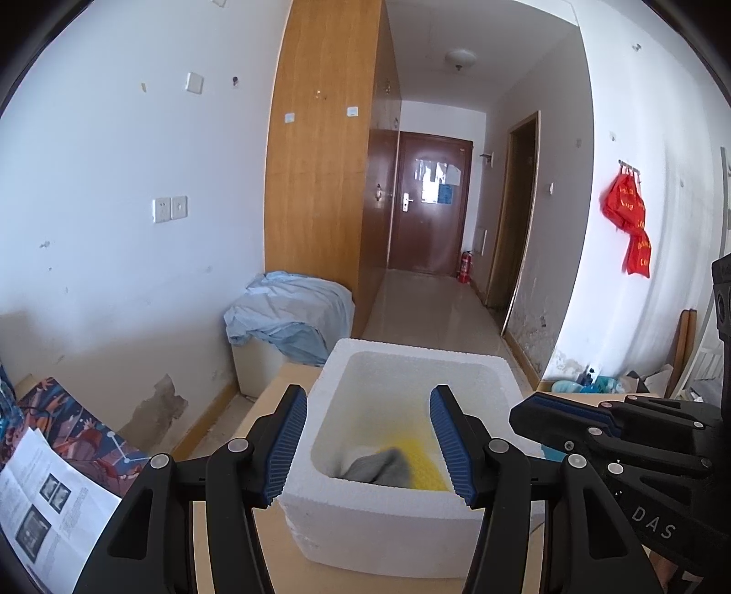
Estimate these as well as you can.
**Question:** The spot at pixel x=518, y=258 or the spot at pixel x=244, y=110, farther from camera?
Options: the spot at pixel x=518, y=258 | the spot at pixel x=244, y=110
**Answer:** the spot at pixel x=518, y=258

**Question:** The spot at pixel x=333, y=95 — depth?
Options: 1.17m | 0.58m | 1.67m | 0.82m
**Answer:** 1.17m

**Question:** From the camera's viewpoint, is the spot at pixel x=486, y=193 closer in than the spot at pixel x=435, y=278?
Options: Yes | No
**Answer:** Yes

